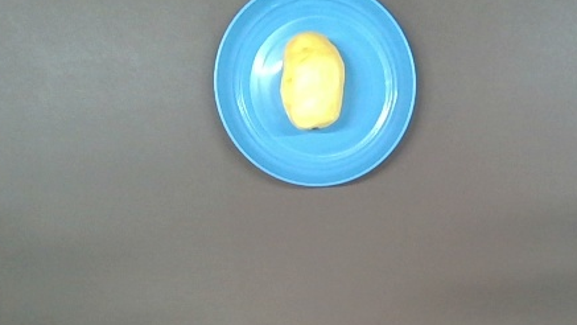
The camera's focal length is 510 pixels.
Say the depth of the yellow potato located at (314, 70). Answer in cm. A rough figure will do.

47

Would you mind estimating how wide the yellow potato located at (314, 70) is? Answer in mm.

58

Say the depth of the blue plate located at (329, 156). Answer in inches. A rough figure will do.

21

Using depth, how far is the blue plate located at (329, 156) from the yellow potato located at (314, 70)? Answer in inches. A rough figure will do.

4

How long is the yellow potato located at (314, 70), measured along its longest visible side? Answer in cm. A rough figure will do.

9

